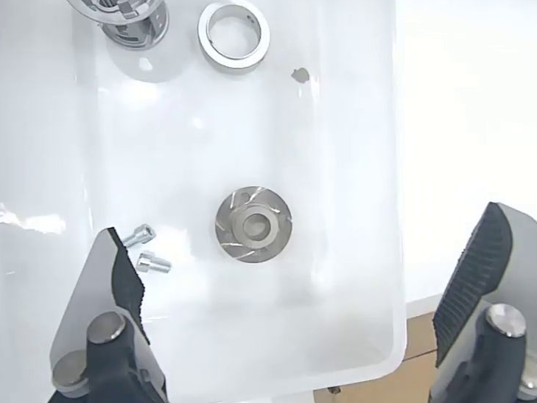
Q: Any idea how wide the round metal flange seen at x=253, y=220 is? Tell me briefly.
A: Close to 5.4 cm.
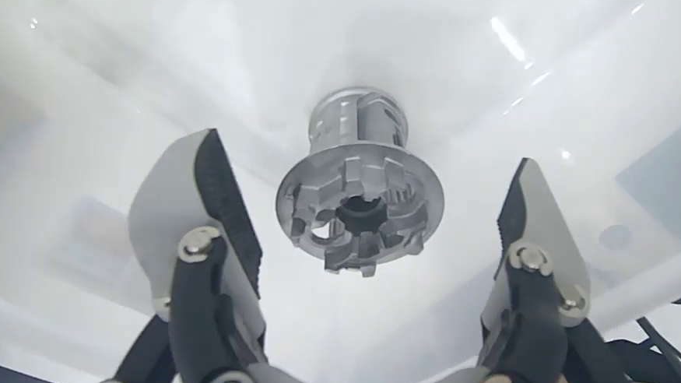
Q: Any idea how wide the machined hub is? Tell me briefly.
A: Close to 4.4 cm.
